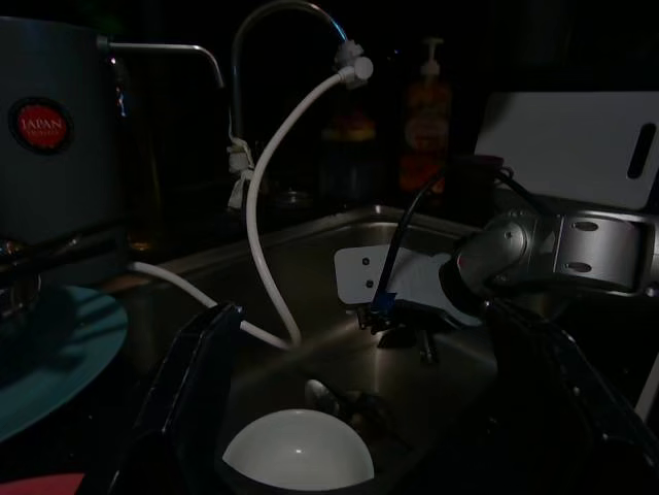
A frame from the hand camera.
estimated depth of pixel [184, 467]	7 cm
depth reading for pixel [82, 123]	39 cm
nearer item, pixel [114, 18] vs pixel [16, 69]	Pixel [16, 69]
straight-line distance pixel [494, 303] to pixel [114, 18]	55 cm
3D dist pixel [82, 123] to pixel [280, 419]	38 cm
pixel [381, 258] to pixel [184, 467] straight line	26 cm
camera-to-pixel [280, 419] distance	49 cm
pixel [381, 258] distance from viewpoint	32 cm
